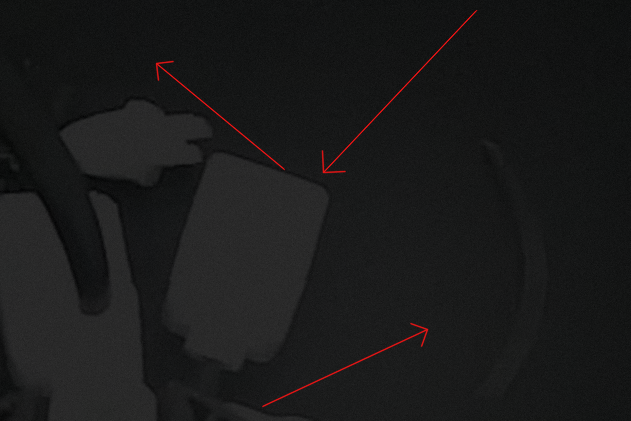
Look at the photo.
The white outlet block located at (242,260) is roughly 35 millimeters across.
